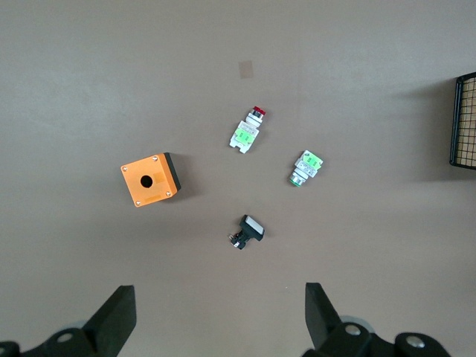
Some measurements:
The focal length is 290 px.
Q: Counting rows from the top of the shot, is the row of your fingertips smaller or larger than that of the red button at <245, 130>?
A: larger
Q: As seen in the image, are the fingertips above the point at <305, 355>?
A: yes
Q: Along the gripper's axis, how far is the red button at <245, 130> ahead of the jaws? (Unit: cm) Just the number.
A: 35.7
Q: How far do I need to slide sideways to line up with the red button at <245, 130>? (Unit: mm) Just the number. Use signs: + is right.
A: +19
